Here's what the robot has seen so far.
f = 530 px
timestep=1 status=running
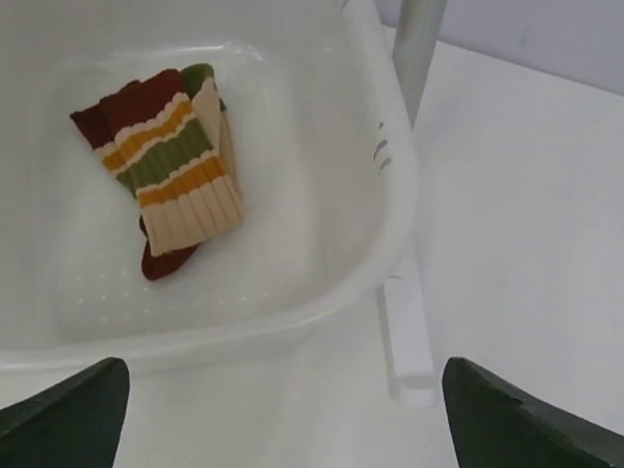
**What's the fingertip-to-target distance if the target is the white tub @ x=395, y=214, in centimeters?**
14.9 centimetres in a straight line.

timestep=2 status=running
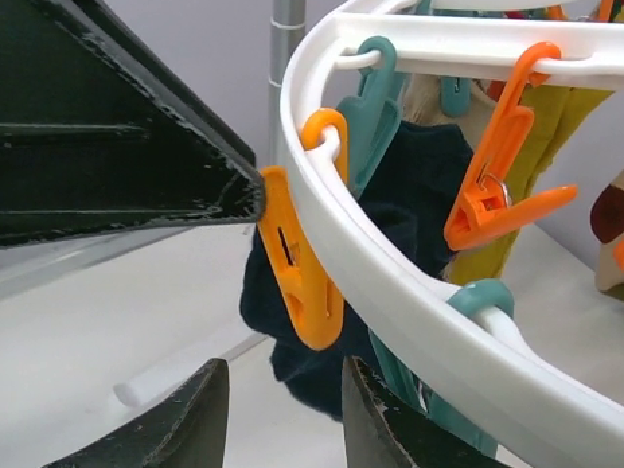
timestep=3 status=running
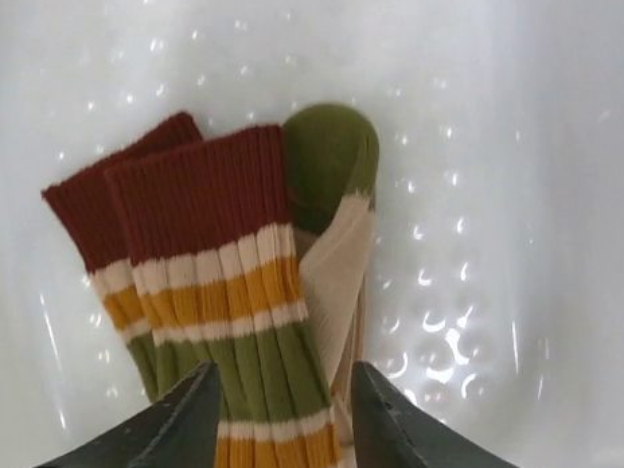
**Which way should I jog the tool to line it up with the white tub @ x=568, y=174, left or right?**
Right, that's it.

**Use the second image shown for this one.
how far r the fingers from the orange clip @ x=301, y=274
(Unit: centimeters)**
The orange clip @ x=301, y=274 is 2.8 centimetres away.

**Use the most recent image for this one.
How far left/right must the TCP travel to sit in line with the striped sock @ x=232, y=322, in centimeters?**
2.0 centimetres left, roughly.

